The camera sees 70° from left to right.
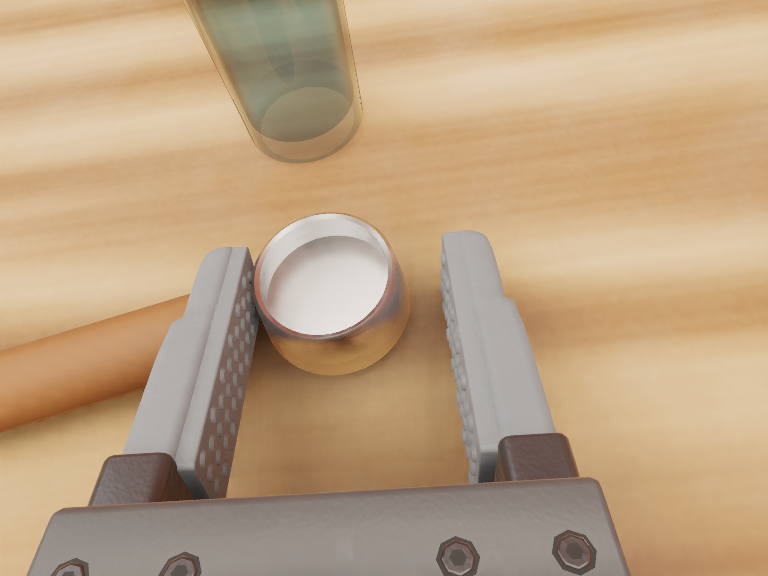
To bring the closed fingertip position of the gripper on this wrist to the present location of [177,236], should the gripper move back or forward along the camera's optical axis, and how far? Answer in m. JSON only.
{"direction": "forward", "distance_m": 0.021}

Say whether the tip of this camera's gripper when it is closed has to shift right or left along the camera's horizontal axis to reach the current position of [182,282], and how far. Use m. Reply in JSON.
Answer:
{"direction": "left", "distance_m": 0.044}

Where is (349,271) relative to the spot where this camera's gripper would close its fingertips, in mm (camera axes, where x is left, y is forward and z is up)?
(0, 0, -1)

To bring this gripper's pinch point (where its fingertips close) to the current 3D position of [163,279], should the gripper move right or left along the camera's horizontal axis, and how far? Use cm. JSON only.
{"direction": "left", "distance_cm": 5.0}

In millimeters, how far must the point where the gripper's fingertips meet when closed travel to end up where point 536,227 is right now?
49

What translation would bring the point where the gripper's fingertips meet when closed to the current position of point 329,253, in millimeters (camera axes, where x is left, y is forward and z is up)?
(5, 3, 3)

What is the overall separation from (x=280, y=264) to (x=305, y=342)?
2.7cm

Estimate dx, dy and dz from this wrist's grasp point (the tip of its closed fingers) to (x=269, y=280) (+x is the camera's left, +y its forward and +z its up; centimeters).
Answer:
(1.9, 0.0, -0.3)

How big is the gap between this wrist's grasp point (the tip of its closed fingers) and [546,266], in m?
0.048

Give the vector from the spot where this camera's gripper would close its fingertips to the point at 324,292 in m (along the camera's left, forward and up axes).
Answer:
(0.005, -0.002, -0.006)

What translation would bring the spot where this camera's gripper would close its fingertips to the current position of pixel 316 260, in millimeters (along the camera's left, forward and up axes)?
(8, 2, 1)

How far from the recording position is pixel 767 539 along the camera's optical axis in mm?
104

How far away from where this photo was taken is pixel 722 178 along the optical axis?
5.51 inches

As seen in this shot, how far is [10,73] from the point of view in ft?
0.621

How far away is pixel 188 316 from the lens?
108mm

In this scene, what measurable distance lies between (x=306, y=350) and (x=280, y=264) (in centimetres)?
2.6

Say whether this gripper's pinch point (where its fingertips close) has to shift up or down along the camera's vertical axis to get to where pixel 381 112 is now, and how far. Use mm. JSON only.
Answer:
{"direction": "up", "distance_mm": 46}

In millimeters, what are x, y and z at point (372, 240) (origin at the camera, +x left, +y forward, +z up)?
(3, 128, 11)

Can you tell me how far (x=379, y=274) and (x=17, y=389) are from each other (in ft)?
0.267

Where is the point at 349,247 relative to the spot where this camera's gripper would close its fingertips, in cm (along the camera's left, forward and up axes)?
(0.0, 0.3, 0.5)
